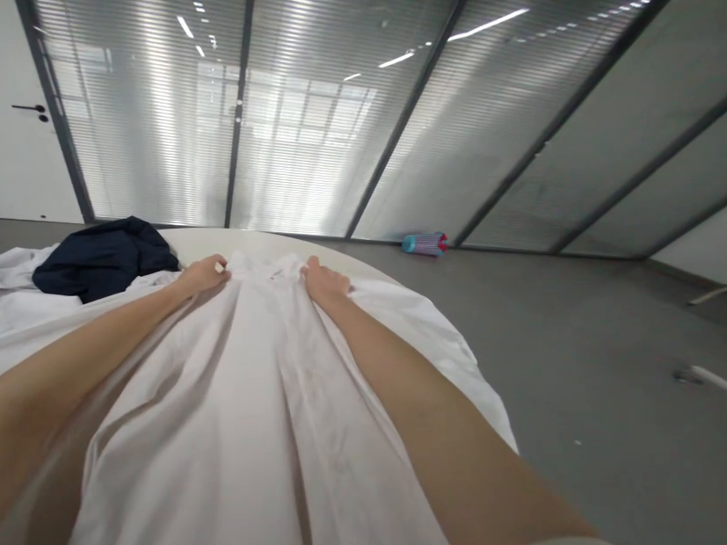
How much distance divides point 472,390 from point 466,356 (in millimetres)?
83

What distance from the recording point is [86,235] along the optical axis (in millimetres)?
406

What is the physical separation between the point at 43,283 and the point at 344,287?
1.667 feet

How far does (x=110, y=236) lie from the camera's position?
0.42 m

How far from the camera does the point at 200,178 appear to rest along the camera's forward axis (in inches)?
174.73

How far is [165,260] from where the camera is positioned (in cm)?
44.2

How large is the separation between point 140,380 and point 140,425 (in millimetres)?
50

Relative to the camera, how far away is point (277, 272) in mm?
532

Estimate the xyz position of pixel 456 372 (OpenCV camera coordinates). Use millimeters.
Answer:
(113, 174, 448)

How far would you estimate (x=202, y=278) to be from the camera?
390mm

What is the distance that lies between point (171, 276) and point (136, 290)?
73 mm

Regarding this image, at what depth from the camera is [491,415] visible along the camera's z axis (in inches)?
15.78

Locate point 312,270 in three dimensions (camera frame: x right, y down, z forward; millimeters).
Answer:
(-93, -4, 530)

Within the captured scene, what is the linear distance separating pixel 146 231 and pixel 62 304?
28.9 cm

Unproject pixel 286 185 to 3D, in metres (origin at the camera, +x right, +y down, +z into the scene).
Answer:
(-1.585, -2.500, 5.811)

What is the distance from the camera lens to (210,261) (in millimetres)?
433

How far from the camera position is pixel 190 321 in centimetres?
32.3
